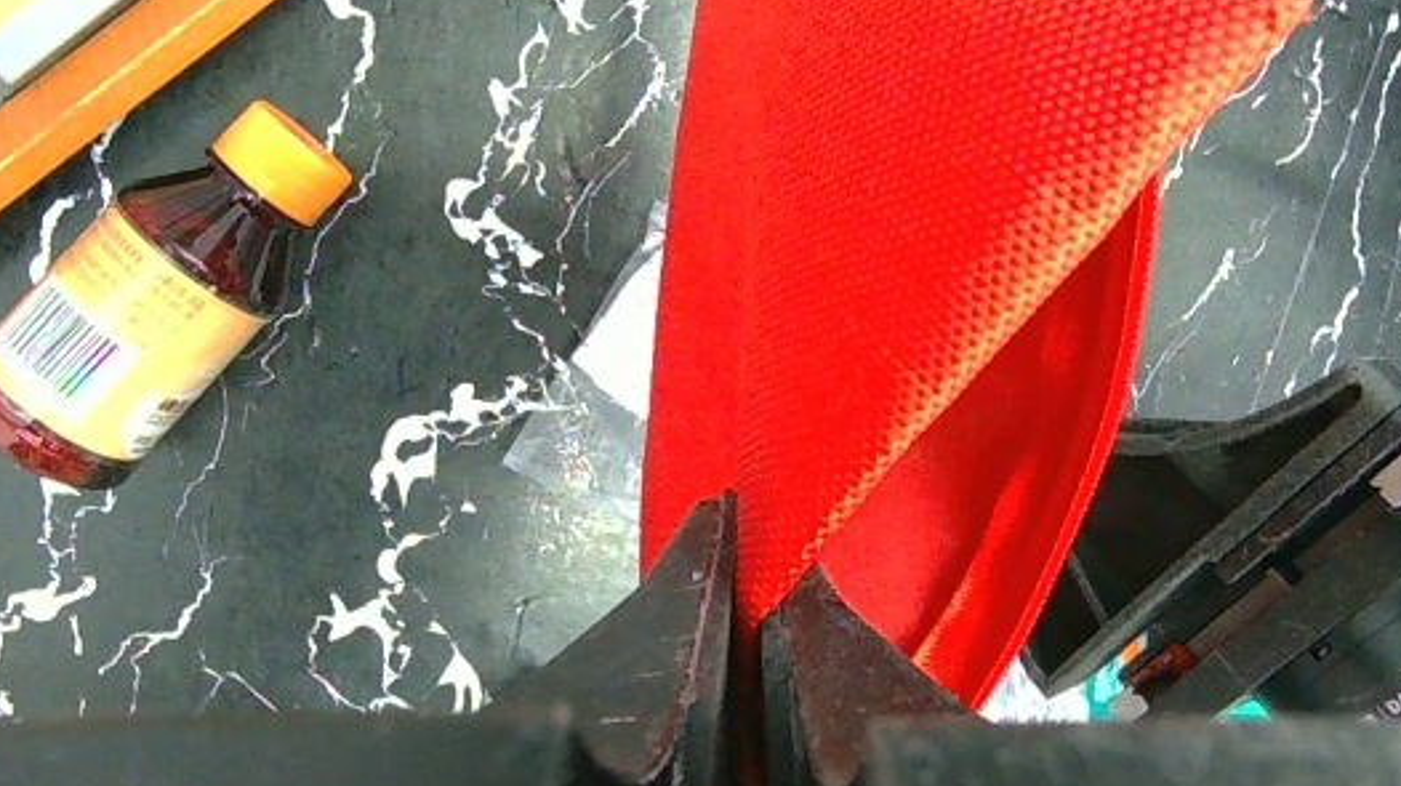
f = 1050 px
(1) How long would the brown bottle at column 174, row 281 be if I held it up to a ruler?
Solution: Approximately 9.9 centimeters.
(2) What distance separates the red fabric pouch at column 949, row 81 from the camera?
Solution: Its depth is about 9.3 centimeters.
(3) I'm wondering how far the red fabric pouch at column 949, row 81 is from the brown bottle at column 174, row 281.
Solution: 20.8 centimeters or so.
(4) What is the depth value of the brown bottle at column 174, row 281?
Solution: It's roughly 23.7 centimeters from the lens.
